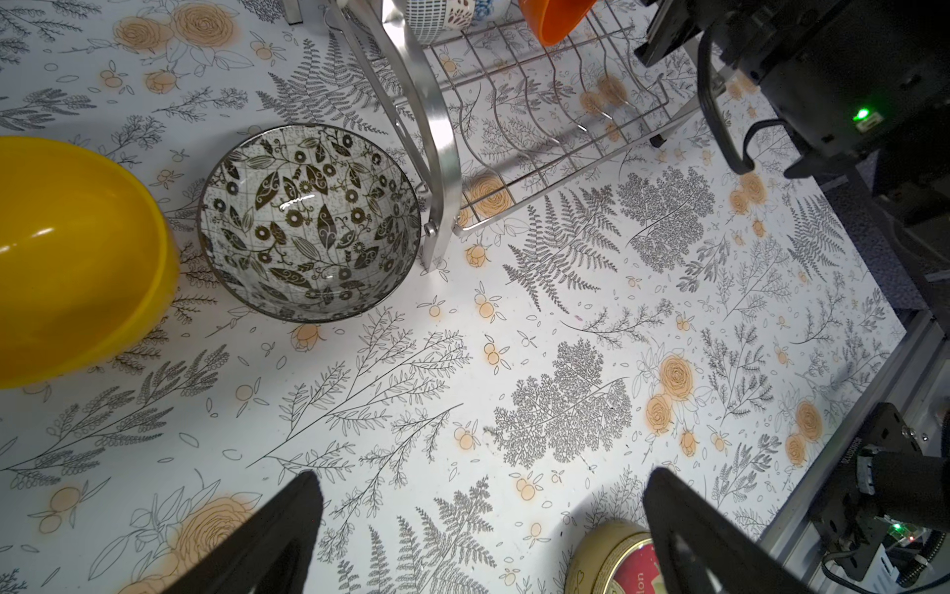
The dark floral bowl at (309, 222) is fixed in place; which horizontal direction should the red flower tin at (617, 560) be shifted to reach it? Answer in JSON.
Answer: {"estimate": "left"}
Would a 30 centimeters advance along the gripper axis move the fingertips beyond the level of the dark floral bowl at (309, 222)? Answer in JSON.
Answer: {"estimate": true}
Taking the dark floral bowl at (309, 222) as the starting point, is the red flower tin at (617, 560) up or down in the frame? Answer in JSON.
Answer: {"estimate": "down"}
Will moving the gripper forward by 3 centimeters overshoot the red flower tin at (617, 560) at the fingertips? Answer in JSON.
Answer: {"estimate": false}
